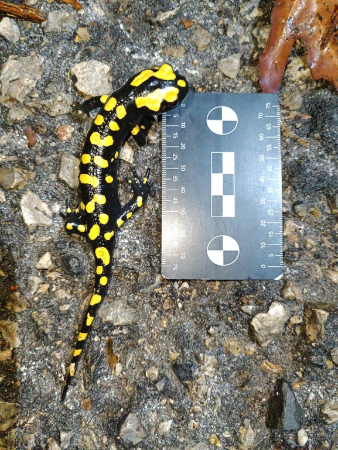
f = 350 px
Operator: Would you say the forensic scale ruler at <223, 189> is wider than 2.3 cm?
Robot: yes
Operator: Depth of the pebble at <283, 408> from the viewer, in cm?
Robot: approx. 15.0 cm
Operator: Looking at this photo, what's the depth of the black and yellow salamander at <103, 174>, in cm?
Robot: approx. 16.5 cm
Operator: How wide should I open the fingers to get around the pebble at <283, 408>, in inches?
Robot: approx. 0.5 in
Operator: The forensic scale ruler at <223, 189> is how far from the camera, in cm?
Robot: approx. 16.8 cm
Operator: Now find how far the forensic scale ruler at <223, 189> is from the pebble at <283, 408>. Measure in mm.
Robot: approx. 99 mm
